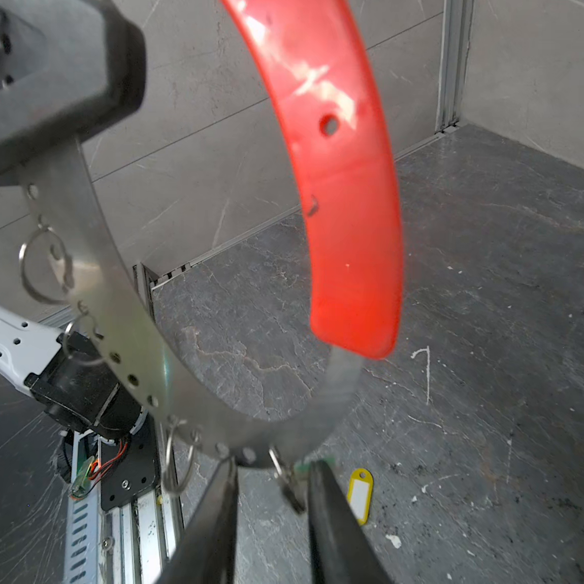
(1) Along the gripper's forward direction, how far do the fingertips have left to the yellow-tagged key? Report lengths in m. Number only.
Solution: 0.157
(2) How far is the yellow-tagged key from the tool's pointing line, up or down, in the wrist camera image? Report lengths in m.
Solution: 0.238 down
(3) Where does the yellow-tagged key sit, left or right, with respect to the gripper?
Solution: right
